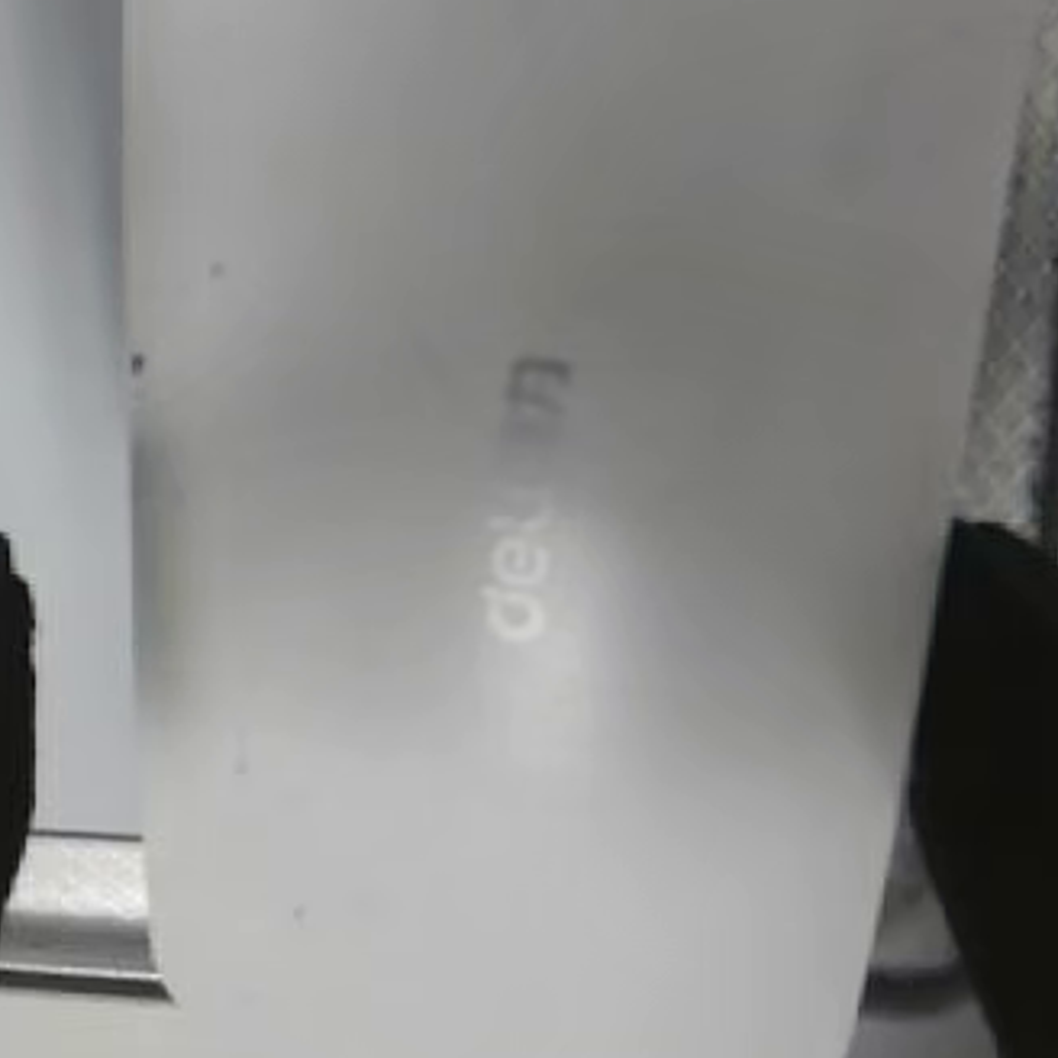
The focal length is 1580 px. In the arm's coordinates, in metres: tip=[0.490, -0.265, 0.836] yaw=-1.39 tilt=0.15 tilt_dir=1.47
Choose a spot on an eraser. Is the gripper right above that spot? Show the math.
Eraser: at (569, 330)
Spot straight below the gripper: (466, 634)
Offset right in the image ≈ 0.008 m
Offset up in the image ≈ 0.027 m
Image right, in the arm's axes = (cos(yaw), sin(yaw)) = (cos(-1.39), sin(-1.39)) = (0.180, -0.984)
Image up, in the arm's axes = (-sin(yaw), cos(yaw)) = (0.984, 0.180)
Move = offset right × image right + offset up × image up = 0.008 × (0.180, -0.984) + 0.027 × (0.984, 0.180) = (0.028, -0.003) m
Target = tip + move = (0.490, -0.265) + (0.028, -0.003) = (0.518, -0.268) m
Distance to move = √(0.028² + (-0.003)²) = 0.028 m
Lined up (within 0.02 m)? 0.028 ≥ 0.02, so no
